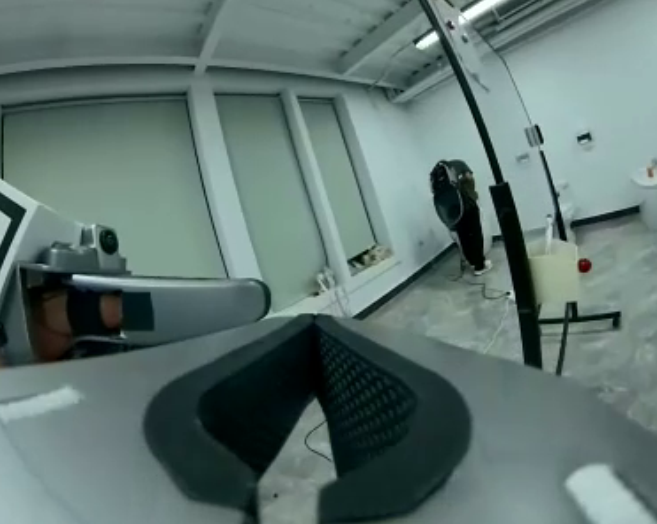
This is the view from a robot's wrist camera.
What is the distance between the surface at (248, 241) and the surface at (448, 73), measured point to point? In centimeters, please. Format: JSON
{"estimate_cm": 338.1}

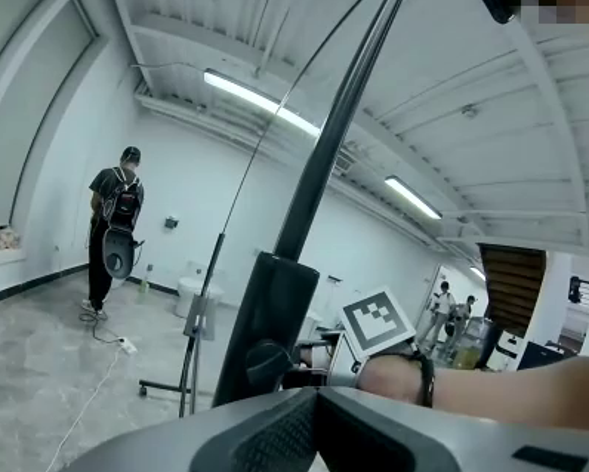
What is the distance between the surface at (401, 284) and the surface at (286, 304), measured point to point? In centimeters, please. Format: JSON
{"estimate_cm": 511.1}

